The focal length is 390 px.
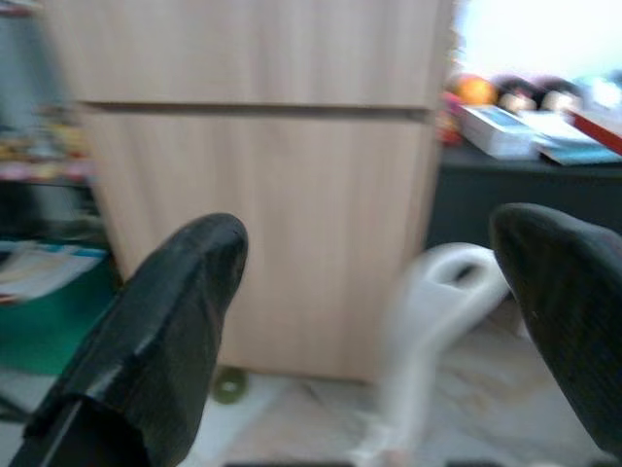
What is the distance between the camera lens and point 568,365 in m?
0.075

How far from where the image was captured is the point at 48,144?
1.088m

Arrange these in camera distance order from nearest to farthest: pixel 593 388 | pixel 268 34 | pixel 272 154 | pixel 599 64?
pixel 593 388 → pixel 268 34 → pixel 272 154 → pixel 599 64

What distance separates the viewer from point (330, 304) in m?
0.793

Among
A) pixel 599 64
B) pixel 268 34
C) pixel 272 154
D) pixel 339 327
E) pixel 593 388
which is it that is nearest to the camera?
pixel 593 388

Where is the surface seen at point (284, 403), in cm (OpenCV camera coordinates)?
(-6.5, 41.4, 94.5)

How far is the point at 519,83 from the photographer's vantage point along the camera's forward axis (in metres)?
0.986

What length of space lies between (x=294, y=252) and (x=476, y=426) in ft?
1.934

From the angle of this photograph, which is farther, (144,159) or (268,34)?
(144,159)

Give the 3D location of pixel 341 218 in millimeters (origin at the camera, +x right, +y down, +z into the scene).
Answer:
(52, -19, 683)

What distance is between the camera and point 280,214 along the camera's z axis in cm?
69.5

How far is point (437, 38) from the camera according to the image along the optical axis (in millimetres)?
518

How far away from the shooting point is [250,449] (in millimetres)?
852

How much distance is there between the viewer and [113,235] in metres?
0.764

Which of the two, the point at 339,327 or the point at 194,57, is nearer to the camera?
the point at 194,57

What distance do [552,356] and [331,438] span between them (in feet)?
2.969

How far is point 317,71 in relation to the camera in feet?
1.835

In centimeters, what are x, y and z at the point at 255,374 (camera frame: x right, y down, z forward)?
(-14.4, 36.8, 101.1)

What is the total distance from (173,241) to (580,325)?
77 millimetres

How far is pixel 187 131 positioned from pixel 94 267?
55.9 centimetres

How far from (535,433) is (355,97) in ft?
2.738

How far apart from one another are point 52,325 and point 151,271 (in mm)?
1025

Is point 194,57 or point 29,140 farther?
point 29,140
